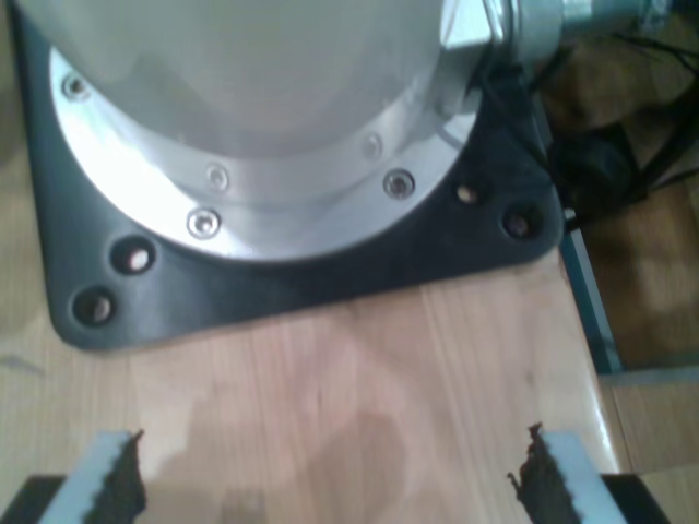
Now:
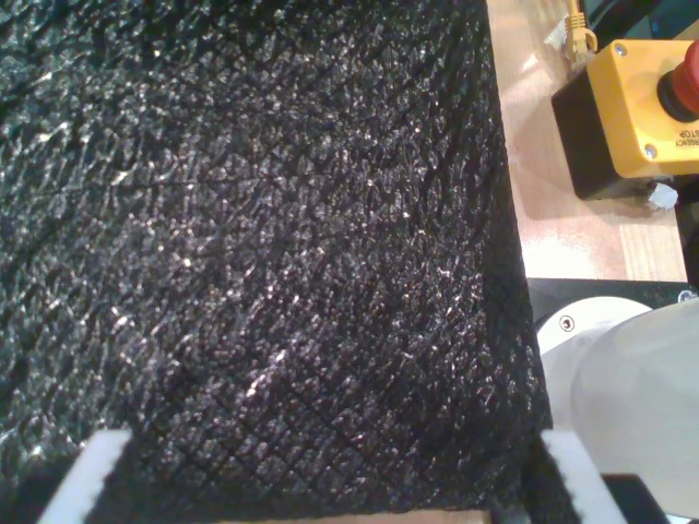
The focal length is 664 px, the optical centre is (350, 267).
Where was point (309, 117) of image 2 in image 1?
out of view
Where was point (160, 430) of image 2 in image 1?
out of view
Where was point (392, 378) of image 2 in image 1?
out of view
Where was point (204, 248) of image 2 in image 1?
out of view
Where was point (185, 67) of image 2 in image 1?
out of view
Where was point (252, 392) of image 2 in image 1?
out of view
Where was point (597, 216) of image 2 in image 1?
out of view
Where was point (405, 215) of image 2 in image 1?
out of view
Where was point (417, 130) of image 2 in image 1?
out of view
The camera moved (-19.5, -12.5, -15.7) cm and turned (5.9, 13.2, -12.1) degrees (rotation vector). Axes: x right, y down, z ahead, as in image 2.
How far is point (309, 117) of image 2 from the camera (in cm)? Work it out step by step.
In image 1: out of view, so can't triangulate
Depth by eye ~ 25.0 cm
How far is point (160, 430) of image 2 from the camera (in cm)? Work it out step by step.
In image 1: out of view, so can't triangulate
Depth by eye ~ 20.0 cm
